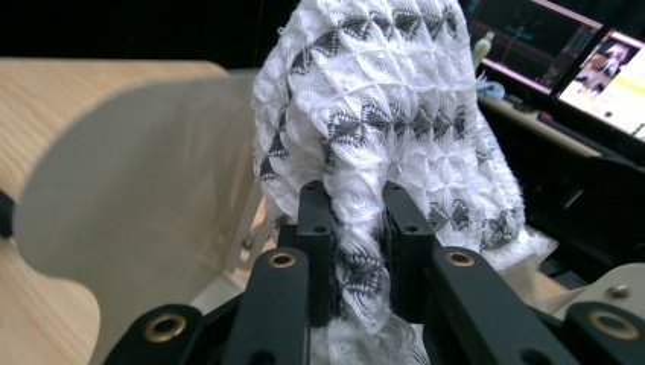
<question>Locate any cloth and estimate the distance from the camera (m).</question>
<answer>381,130, 0.09 meters</answer>
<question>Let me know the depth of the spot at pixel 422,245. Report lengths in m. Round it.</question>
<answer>0.07 meters</answer>
